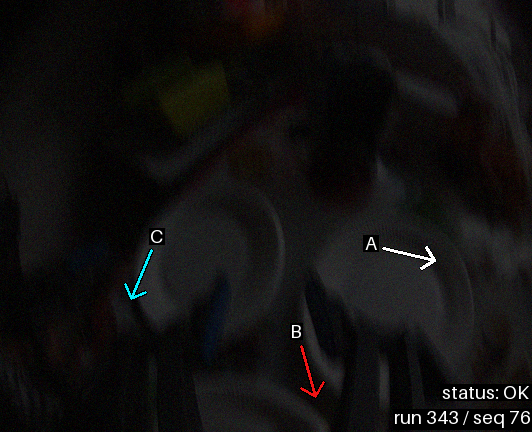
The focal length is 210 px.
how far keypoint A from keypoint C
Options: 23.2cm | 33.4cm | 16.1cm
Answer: 33.4cm
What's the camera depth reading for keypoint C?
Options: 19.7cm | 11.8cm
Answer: 19.7cm
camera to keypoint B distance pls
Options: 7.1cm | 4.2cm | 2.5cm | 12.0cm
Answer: 12.0cm
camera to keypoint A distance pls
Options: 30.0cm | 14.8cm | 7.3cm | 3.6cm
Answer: 14.8cm
